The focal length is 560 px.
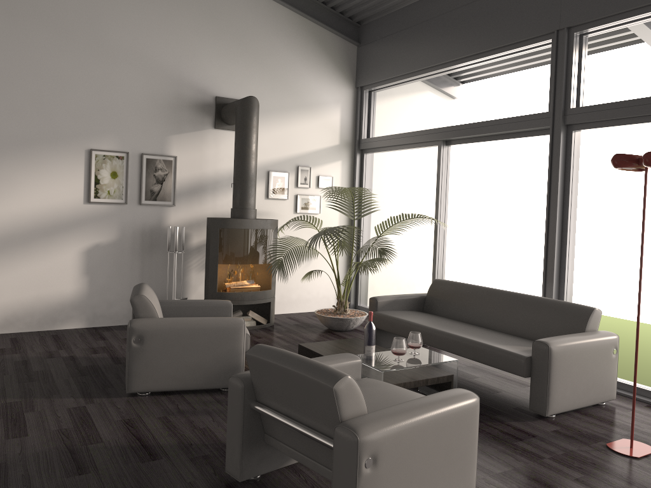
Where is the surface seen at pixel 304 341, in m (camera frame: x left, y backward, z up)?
(0.22, -5.85, -1.24)

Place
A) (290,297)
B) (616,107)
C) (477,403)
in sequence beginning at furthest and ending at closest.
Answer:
(290,297)
(616,107)
(477,403)

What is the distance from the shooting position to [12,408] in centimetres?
368

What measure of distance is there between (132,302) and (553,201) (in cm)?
367

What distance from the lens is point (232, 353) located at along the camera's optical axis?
13.6 feet

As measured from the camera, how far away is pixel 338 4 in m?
7.35

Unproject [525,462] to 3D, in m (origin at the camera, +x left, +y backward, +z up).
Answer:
(-1.13, -3.17, -1.36)

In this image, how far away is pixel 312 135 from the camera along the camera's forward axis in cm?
744

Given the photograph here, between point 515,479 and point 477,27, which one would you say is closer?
point 515,479

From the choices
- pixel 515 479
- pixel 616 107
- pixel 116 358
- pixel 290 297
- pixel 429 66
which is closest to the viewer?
pixel 515 479

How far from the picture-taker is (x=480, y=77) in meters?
8.40

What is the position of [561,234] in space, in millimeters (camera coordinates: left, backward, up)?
(-2113, -5055, -113)

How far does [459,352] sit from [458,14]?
3.70 metres

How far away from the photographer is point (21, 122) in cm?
568

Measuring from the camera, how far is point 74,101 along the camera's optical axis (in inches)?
233

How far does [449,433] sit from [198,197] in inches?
189

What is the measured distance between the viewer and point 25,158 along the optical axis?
571cm

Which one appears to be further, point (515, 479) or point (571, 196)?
point (571, 196)

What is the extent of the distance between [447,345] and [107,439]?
260 cm

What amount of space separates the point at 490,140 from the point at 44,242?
4755 millimetres

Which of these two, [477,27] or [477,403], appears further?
[477,27]

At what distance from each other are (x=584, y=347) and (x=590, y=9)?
2828 millimetres

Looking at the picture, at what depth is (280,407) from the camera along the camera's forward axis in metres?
2.63
